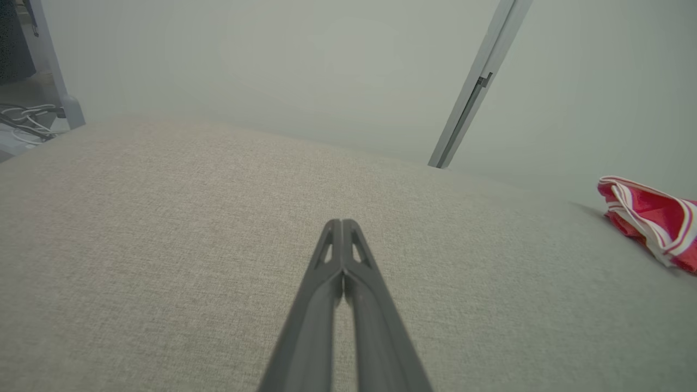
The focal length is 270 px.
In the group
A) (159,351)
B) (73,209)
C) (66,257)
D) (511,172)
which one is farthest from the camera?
(511,172)

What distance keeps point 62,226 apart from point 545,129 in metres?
0.939

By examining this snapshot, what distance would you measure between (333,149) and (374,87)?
295 millimetres

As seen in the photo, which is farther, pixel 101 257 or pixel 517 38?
pixel 517 38

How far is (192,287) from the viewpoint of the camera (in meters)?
0.180

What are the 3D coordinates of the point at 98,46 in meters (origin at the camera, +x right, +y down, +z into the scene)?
(-0.549, -0.320, 0.565)

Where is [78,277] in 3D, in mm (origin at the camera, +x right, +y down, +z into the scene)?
(-177, 57, 170)

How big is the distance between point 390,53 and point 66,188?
1.936 ft

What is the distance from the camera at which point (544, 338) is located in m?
0.205

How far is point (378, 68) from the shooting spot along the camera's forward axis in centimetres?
61.3

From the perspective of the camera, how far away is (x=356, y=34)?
0.571 m

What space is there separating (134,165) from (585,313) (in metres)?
0.467

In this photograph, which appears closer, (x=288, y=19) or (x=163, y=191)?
(x=163, y=191)

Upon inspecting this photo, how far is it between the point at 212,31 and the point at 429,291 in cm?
64.7

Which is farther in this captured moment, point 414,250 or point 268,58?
point 268,58

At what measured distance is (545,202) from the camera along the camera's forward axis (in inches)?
16.98

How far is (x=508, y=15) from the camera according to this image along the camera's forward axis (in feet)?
1.837

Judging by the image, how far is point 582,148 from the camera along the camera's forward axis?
74.4 centimetres

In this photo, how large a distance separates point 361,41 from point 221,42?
0.993ft

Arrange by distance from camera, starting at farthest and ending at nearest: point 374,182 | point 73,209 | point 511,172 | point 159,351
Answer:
point 511,172
point 374,182
point 73,209
point 159,351

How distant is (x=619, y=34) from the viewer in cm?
56.9

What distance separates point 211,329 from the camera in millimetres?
162

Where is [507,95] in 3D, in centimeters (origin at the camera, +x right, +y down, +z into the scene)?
(40.4, -23.9, 66.4)
